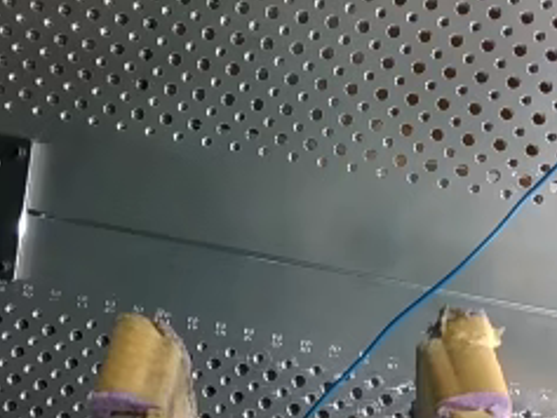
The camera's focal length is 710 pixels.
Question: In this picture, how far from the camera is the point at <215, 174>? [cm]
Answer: 47.9cm

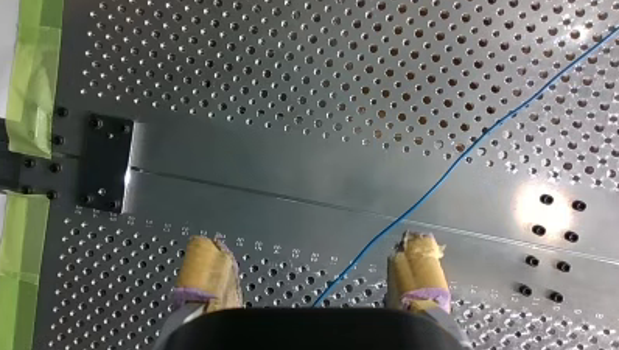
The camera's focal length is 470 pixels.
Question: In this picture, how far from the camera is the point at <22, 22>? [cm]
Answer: 49.6cm

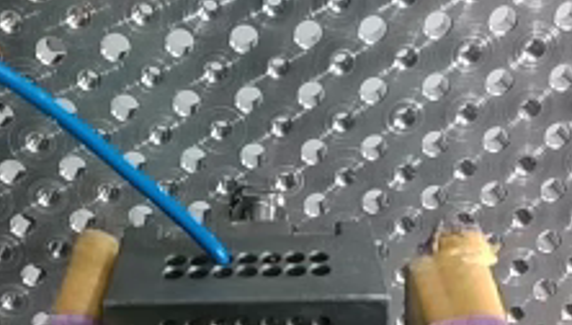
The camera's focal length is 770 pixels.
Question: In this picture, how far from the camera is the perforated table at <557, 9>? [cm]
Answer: 23.8cm

